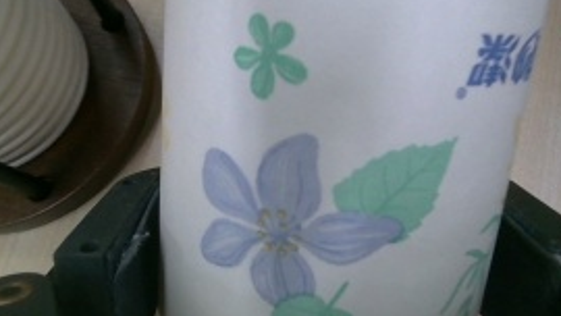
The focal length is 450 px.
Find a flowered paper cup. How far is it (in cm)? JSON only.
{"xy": [352, 28], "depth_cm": 4.5}
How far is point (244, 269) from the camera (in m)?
0.056
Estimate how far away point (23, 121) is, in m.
0.133
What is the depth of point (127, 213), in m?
0.072
